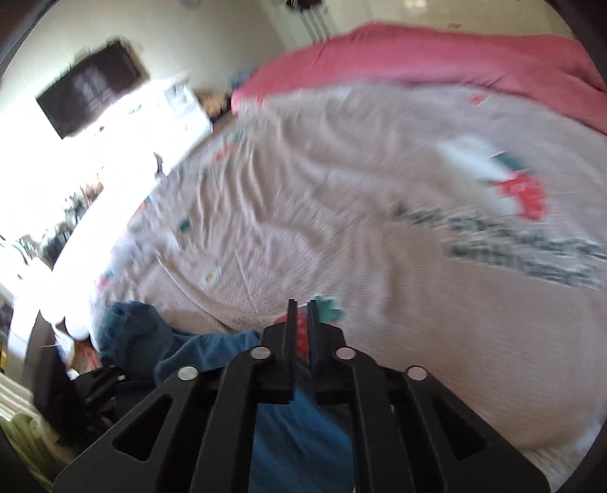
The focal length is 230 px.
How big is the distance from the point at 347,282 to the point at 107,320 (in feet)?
1.003

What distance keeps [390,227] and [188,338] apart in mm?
235

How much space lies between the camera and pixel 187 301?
270 millimetres

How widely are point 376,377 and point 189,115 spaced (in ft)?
5.861

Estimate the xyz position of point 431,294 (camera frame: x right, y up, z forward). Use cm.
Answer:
(10.4, -3.6, 16.3)

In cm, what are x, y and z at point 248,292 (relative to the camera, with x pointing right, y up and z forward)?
(-5.7, -4.7, 24.4)

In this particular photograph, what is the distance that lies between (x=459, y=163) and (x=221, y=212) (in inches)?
13.74

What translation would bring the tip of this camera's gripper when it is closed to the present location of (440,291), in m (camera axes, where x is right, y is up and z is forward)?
(0.110, 0.004, 0.031)

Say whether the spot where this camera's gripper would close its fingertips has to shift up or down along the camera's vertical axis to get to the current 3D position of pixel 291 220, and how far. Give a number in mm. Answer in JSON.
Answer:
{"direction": "up", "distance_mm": 72}

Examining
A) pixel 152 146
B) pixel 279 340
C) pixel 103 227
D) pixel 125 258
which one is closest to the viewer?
pixel 279 340

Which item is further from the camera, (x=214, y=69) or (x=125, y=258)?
(x=214, y=69)

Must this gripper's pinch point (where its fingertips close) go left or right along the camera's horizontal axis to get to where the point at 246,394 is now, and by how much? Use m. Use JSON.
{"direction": "left", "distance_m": 0.017}

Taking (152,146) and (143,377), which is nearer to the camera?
(143,377)

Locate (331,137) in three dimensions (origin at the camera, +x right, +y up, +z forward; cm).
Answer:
(5.0, 18.7, 35.6)

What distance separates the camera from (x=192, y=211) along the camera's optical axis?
1.301 ft

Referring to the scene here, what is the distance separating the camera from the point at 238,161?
0.449m

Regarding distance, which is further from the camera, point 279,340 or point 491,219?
point 491,219

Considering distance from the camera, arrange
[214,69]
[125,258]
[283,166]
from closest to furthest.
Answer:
[283,166], [125,258], [214,69]

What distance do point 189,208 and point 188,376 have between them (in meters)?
0.414

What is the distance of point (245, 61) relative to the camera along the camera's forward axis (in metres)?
1.906

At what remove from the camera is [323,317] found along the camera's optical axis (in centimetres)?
19.4

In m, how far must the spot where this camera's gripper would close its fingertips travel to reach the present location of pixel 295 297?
0.088

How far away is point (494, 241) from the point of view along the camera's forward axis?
157mm

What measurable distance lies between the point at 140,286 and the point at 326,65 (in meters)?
0.687

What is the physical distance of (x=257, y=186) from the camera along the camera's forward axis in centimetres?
35.1

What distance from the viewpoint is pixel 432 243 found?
7.34 inches

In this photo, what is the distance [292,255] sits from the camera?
0.810ft
